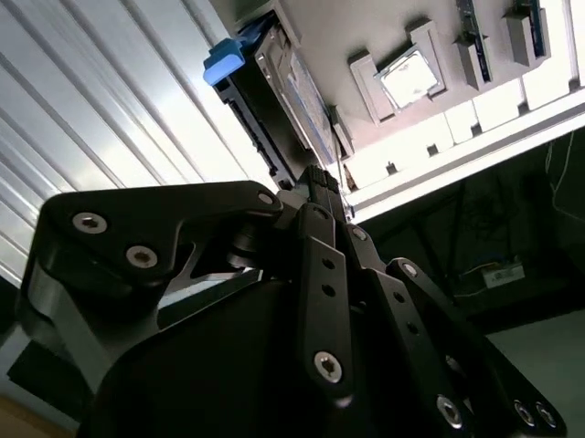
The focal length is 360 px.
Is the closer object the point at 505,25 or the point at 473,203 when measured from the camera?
the point at 505,25

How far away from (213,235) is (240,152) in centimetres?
24.5

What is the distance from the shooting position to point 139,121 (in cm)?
32.0

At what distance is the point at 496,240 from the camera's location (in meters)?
1.407

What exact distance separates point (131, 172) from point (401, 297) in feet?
1.045

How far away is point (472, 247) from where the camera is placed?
143.0cm

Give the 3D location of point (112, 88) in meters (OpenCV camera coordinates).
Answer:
(-0.151, -0.110, 0.304)

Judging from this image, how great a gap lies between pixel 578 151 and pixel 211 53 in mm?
1460

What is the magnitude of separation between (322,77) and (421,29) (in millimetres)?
79

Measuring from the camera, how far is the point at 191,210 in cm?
9.2

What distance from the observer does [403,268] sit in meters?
0.120

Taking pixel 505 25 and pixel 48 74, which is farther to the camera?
pixel 48 74

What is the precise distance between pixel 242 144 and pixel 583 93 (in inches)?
11.53

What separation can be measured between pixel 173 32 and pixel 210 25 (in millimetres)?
31

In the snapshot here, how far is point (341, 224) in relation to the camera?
0.128 metres

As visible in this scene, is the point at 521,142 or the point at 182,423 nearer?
the point at 182,423

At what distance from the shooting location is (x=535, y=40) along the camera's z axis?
0.818 feet

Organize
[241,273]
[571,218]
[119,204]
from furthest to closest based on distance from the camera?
[571,218] > [241,273] > [119,204]

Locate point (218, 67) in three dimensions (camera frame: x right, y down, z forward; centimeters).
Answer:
(-2.8, -5.7, 13.6)

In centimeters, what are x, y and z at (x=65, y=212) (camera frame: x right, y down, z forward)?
(-4.5, -0.1, 7.2)

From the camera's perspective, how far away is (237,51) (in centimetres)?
13.7

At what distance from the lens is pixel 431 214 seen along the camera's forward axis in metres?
1.303

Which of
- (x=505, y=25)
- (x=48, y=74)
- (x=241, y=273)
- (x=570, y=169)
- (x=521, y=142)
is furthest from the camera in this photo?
(x=570, y=169)
